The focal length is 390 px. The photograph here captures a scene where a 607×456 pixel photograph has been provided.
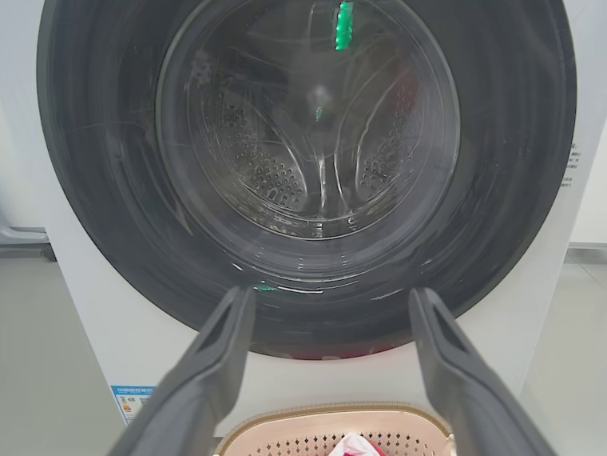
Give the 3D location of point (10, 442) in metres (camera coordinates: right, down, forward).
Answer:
(-0.387, 0.283, 0.511)

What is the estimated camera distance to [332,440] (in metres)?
0.473

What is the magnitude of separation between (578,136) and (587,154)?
0.074ft

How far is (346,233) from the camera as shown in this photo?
1.473ft

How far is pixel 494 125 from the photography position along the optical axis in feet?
1.158

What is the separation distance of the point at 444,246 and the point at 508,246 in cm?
6.3

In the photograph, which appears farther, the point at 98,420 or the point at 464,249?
the point at 98,420

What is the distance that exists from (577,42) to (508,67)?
77 mm

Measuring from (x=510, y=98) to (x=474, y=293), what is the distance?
0.630 feet

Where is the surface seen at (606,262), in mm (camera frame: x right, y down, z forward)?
(822, 89, 969)

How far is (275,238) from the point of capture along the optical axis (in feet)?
1.502

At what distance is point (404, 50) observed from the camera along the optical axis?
363mm

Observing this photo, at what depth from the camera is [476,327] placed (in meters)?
0.461

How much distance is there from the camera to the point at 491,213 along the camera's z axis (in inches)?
14.81

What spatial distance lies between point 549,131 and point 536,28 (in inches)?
3.43

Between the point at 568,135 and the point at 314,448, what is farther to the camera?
the point at 314,448

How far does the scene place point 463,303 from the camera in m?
0.395

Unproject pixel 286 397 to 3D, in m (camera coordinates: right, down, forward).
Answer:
(-0.023, 0.225, 0.504)

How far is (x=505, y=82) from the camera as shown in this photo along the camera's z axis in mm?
340

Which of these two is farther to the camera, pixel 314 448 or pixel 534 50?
pixel 314 448

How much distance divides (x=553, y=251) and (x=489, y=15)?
255 millimetres
